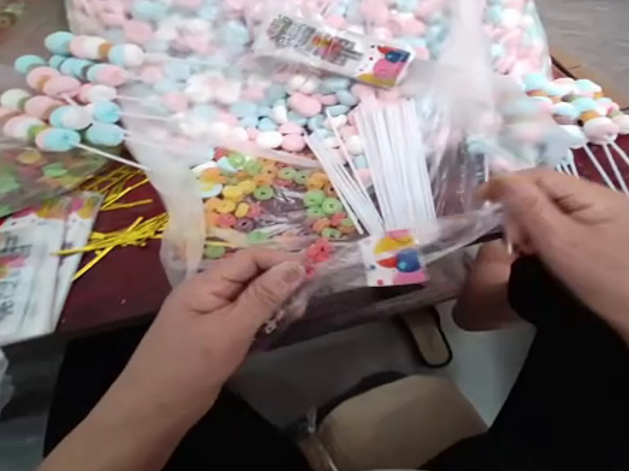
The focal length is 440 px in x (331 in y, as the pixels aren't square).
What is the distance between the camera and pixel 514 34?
380 mm

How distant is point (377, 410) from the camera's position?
521mm

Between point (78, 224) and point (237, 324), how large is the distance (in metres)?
0.244

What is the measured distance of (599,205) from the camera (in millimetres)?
218

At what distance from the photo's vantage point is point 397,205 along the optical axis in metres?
0.387

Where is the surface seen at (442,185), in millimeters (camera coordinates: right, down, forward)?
(114, -58, 384)

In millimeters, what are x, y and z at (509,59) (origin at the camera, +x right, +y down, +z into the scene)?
(200, -234, 389)

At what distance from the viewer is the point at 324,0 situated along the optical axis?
383 millimetres

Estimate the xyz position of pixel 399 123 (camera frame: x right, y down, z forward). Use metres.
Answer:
(0.079, -0.136, 0.385)

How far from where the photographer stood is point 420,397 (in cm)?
53.6

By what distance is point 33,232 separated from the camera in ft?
1.385

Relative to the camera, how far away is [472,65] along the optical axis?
366 mm

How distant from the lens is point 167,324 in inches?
10.26
